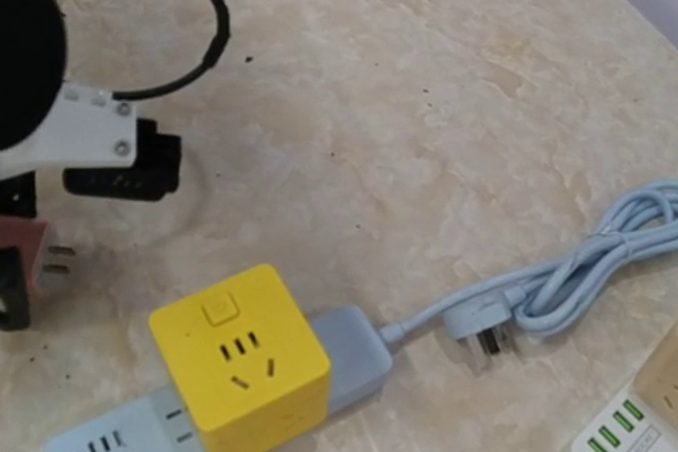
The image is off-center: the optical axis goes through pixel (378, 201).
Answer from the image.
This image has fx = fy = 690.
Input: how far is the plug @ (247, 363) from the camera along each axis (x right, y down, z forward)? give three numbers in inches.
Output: [-2.1, 2.6, 10.7]
